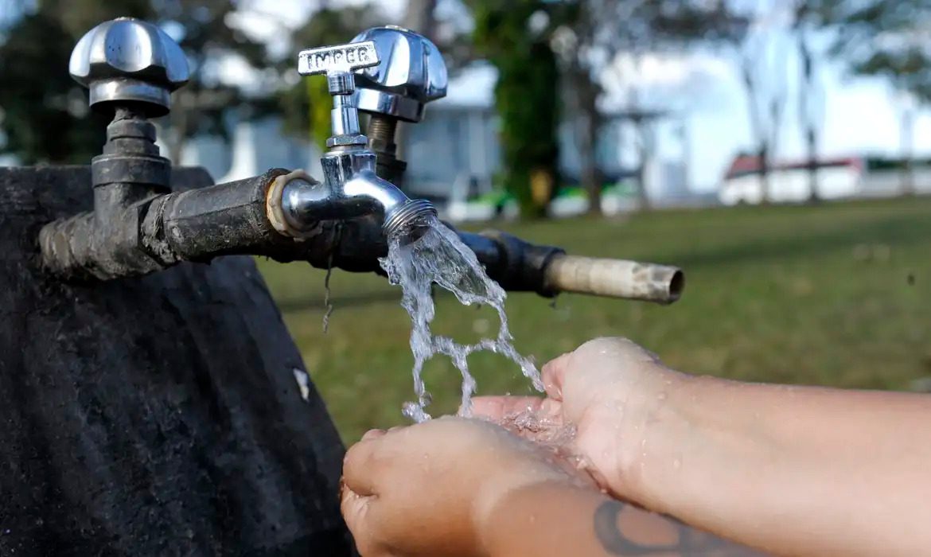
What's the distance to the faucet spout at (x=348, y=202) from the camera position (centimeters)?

Depth: 84.9 cm.

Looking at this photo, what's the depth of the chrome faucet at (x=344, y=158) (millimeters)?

About 848 mm.

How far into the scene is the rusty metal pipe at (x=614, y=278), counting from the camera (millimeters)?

Close to 1061 mm.

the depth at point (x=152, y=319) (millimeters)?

Somewhere near 1003 mm.

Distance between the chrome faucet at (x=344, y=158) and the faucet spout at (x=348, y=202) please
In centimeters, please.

Around 2.4 cm, point to point.

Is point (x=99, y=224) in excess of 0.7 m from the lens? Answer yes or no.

Yes

